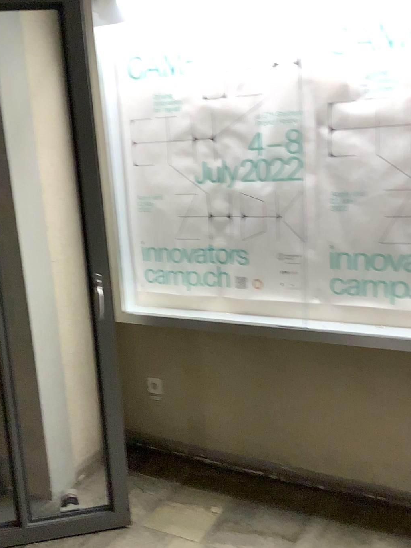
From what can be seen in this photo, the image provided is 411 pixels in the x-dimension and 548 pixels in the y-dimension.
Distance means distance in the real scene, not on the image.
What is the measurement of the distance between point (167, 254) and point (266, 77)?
0.92 metres

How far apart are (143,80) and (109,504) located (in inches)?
72.2

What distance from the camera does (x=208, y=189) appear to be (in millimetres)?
2824

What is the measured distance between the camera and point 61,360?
113 inches

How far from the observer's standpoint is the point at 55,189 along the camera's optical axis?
8.07 ft

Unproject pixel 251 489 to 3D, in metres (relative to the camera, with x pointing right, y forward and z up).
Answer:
(0.21, 2.90, -0.98)

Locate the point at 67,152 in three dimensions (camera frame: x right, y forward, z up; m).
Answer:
(-0.51, 2.37, 0.45)

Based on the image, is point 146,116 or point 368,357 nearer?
point 368,357

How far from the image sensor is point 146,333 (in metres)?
3.20

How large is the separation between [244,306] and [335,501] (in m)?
0.92

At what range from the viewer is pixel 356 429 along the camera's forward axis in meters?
2.76

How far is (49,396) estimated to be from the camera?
9.36 ft

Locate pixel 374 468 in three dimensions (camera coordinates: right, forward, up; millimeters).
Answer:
(725, 2756, -834)

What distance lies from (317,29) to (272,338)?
129 centimetres

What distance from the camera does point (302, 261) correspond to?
269 centimetres

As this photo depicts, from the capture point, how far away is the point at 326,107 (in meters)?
2.50

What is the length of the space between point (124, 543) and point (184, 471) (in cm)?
60

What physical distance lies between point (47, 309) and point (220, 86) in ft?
4.00

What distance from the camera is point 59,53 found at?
90.9 inches
